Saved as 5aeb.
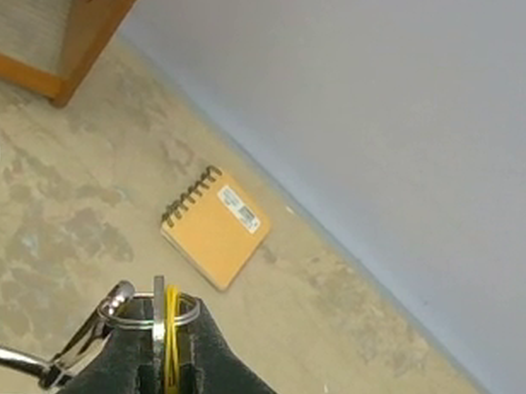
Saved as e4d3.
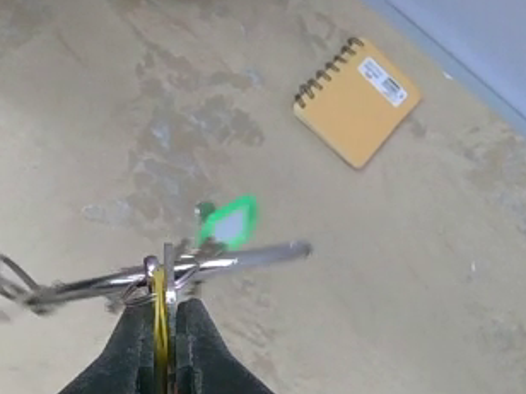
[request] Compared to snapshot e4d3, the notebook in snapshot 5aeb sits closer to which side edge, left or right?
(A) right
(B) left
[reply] B
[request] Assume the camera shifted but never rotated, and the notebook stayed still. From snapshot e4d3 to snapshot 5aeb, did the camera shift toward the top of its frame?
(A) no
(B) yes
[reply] B
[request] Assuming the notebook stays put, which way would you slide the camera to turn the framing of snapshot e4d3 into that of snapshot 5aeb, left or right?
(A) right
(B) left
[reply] A
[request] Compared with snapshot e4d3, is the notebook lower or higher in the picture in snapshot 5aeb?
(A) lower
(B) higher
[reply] A
